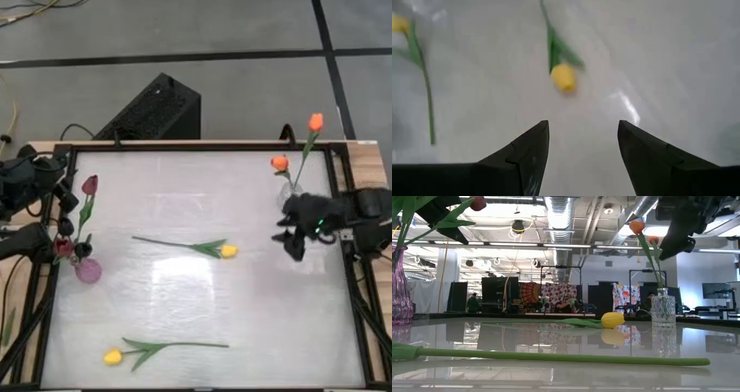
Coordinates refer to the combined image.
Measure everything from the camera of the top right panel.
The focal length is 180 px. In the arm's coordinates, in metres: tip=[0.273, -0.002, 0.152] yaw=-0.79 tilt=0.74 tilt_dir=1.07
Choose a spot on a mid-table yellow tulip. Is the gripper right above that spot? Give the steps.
Mid-table yellow tulip: at (564, 77)
Spot straight below the gripper: (603, 148)
Error right in the picture ~ -0.052 m
Error up in the picture ~ 0.102 m
Picture right, in the arm's axes = (cos(yaw), sin(yaw)) = (cos(-0.79), sin(-0.79)) = (0.704, -0.710)
Picture up, in the arm's axes = (-sin(yaw), cos(yaw)) = (0.710, 0.704)
Move = error right * picture right + error up * picture up = -0.052 * (0.704, -0.710) + 0.102 * (0.710, 0.704) = (0.036, 0.109) m
New position = tip + move = (0.273, -0.002) + (0.036, 0.109) = (0.309, 0.107) m
Length of the move = sqrt(0.036**2 + 0.109**2) = 0.115 m
Lined up (within 0.02 m)? 0.115 >= 0.02, so no
